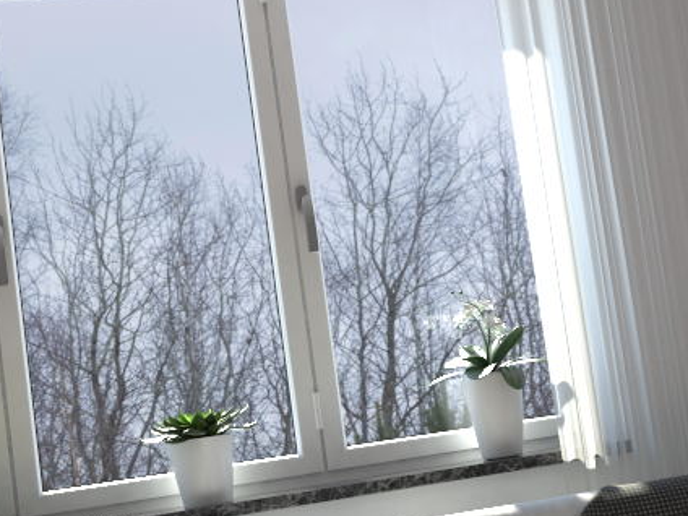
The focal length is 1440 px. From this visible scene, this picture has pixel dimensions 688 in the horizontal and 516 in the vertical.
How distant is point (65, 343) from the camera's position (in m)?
3.68

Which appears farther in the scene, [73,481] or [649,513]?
[73,481]

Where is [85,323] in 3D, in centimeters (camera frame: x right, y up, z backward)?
(-65, -17, -370)

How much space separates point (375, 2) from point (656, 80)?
0.80m

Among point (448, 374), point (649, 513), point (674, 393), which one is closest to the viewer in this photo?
point (649, 513)

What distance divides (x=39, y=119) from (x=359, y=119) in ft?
2.71

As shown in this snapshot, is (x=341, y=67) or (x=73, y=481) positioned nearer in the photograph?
(x=73, y=481)

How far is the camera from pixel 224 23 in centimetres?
387

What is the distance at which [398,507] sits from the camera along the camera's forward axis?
3.53m

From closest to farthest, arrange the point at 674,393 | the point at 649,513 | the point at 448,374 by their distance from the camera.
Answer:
the point at 649,513, the point at 674,393, the point at 448,374

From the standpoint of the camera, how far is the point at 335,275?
151 inches

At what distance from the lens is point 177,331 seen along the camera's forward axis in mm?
3740

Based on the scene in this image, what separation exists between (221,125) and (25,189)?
20.6 inches

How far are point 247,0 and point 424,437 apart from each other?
1244mm

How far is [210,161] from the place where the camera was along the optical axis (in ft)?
12.5

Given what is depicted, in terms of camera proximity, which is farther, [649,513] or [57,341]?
[57,341]

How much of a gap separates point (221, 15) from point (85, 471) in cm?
124

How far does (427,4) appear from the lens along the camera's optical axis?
3991 millimetres

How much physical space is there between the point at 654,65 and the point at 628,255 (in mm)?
517

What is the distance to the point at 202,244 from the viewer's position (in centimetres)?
378

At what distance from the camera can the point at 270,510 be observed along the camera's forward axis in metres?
3.44

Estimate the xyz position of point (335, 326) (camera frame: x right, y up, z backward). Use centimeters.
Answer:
(-2, -18, -382)

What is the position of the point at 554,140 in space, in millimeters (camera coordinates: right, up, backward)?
(540, 303, -3665)
